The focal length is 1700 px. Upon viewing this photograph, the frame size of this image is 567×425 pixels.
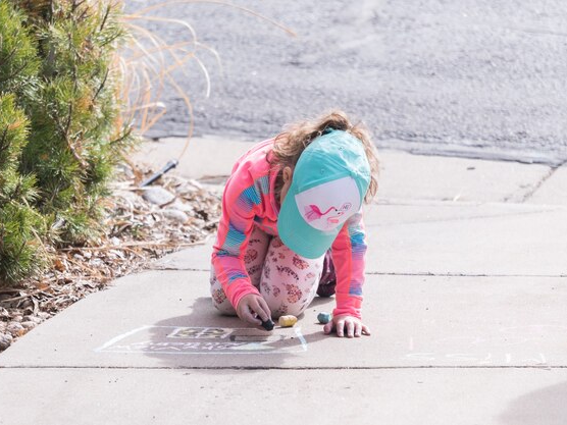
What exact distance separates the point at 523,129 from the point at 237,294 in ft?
18.3

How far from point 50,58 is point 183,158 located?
3.43 m

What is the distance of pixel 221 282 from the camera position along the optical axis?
6.46m

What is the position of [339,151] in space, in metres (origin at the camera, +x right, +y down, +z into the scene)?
(0.19, -0.21, 5.79)

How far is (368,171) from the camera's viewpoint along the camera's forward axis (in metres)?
5.88

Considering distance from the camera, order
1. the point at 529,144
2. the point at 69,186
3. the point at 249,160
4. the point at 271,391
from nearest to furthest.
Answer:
1. the point at 271,391
2. the point at 249,160
3. the point at 69,186
4. the point at 529,144

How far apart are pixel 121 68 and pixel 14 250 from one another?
8.22ft

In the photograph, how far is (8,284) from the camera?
711 centimetres

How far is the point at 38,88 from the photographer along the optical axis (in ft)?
24.1

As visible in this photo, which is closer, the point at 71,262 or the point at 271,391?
the point at 271,391

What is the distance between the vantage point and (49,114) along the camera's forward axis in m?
7.39

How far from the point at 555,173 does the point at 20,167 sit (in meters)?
3.97

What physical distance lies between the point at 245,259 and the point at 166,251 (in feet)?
4.34

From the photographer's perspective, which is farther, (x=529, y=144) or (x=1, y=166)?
(x=529, y=144)

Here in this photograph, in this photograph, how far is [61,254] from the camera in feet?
25.3

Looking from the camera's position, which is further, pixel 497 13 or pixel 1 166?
pixel 497 13

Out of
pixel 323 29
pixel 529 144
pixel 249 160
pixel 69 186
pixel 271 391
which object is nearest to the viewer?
pixel 271 391

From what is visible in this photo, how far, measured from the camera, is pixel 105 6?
26.8 feet

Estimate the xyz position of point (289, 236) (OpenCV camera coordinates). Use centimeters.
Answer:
(2, 9, 599)

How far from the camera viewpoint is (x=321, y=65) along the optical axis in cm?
1368

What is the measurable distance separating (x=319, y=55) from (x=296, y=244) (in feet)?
26.8

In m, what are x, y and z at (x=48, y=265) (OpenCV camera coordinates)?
(-1.01, 0.23, 7.29)

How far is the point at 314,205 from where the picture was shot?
574 centimetres
